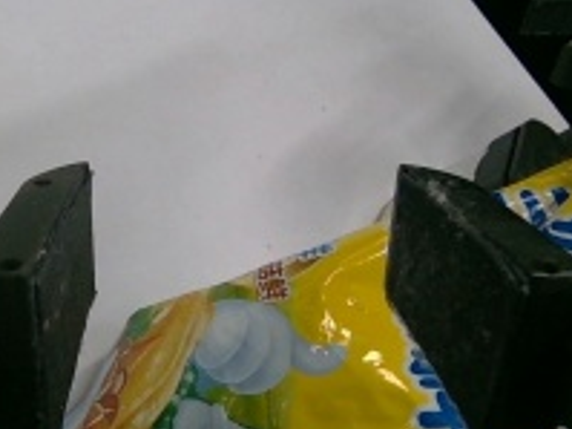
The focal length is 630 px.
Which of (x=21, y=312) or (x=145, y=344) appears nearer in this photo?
(x=21, y=312)

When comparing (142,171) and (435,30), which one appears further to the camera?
(435,30)

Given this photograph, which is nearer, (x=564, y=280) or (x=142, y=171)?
(x=564, y=280)

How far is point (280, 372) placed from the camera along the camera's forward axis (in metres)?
0.15

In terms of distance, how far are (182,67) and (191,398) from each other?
0.623 ft

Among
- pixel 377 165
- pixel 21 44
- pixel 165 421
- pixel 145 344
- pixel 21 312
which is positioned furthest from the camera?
pixel 377 165

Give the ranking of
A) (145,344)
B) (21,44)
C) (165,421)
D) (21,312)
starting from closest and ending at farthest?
(21,312)
(165,421)
(145,344)
(21,44)

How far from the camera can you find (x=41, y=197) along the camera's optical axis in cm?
8.7

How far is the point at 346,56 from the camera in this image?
1.317ft

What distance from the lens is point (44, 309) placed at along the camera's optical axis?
7.3cm

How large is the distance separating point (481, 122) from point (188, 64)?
10.10 inches

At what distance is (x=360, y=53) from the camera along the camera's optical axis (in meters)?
0.41

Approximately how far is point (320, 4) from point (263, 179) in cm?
15.9

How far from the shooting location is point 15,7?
248 millimetres

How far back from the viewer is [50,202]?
85 mm

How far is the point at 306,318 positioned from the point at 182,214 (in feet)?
0.39

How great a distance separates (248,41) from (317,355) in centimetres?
23.3

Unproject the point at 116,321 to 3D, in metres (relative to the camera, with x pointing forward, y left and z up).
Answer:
(0.221, 0.062, -0.039)

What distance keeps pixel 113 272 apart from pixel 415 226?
15.5cm

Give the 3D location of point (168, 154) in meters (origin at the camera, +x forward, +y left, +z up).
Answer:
(0.271, 0.052, 0.027)

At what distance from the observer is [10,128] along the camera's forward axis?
0.731 ft

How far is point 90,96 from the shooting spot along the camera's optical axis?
25.5 centimetres

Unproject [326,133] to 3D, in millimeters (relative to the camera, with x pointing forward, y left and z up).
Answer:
(354, -21, 45)
